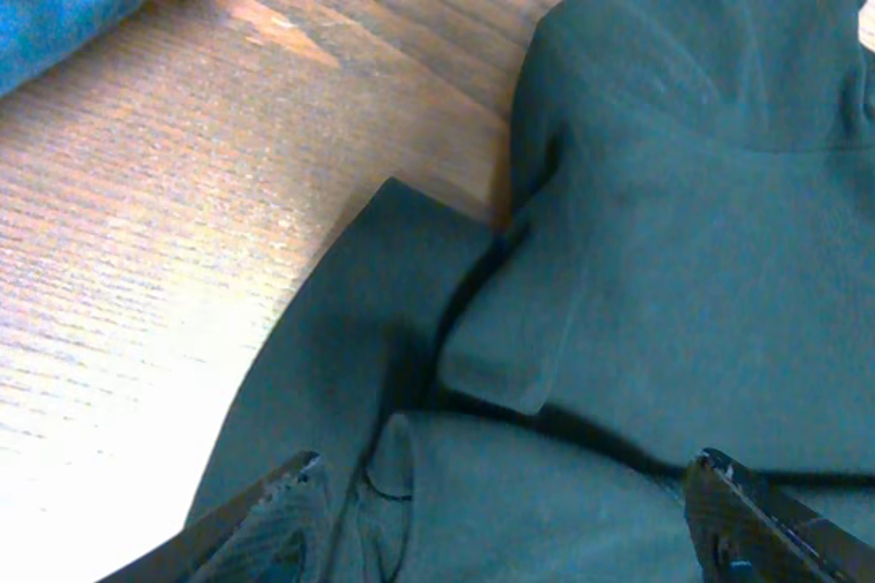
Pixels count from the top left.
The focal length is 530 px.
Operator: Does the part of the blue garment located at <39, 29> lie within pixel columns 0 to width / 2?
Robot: yes
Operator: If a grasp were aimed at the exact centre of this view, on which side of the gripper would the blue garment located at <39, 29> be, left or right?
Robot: left
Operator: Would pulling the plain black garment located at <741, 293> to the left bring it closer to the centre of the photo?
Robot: yes
